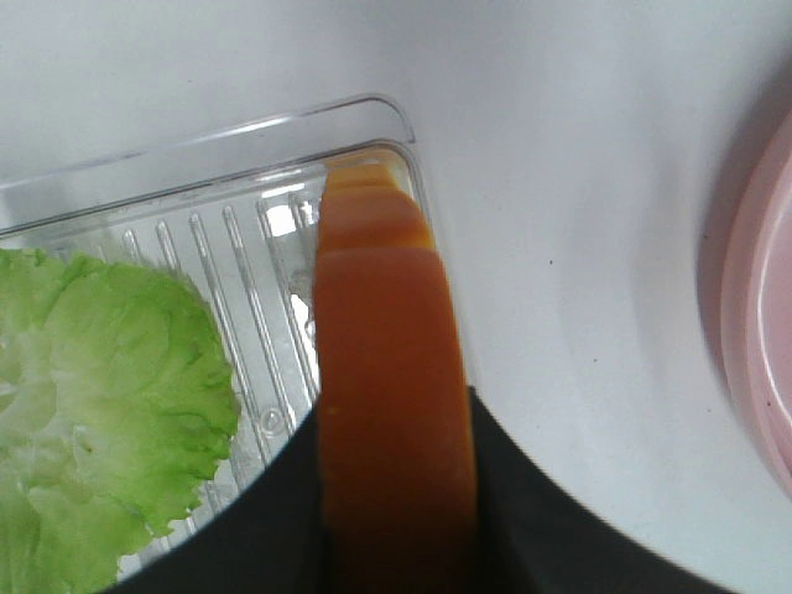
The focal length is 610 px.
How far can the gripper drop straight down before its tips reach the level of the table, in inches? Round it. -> 4 inches.
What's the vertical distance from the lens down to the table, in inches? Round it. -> 8 inches.
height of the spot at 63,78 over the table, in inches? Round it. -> 0 inches.
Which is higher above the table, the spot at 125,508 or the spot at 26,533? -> The spot at 26,533.
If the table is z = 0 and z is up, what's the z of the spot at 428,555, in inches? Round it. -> 6 inches.
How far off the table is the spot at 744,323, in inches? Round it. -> 1 inch.
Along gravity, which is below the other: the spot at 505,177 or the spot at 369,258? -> The spot at 505,177.
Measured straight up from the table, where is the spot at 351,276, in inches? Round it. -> 5 inches.
